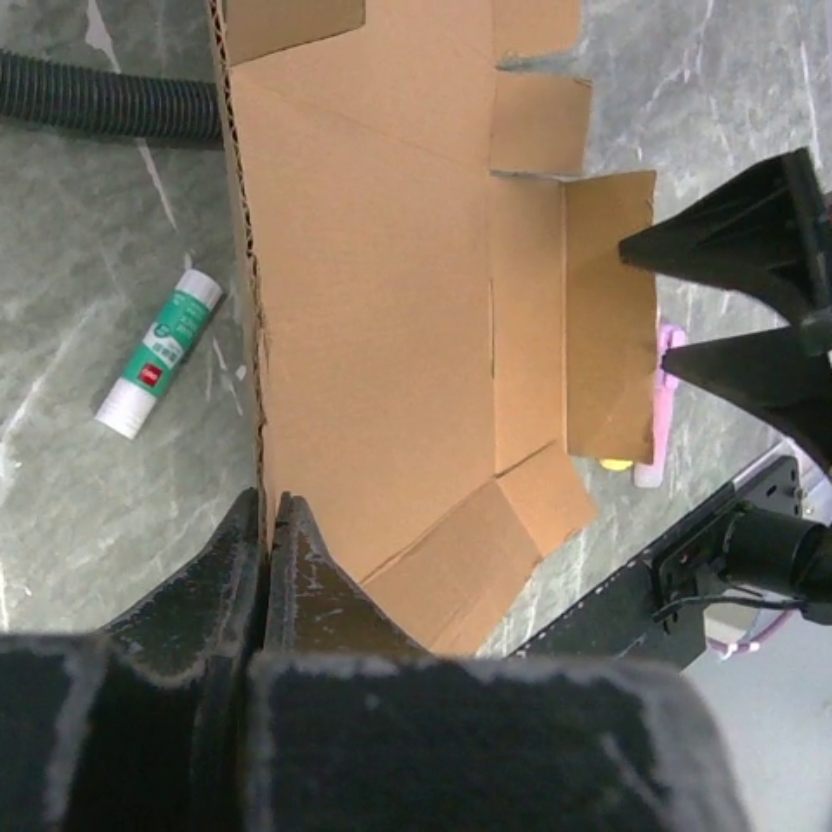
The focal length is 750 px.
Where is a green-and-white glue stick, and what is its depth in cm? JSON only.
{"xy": [174, 330], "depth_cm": 33.5}
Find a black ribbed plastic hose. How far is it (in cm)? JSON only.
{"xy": [37, 91], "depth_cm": 29.4}
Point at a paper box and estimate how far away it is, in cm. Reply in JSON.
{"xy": [455, 316], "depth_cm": 38.2}
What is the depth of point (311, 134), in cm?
29.7
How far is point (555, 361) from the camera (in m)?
0.462
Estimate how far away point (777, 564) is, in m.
0.562
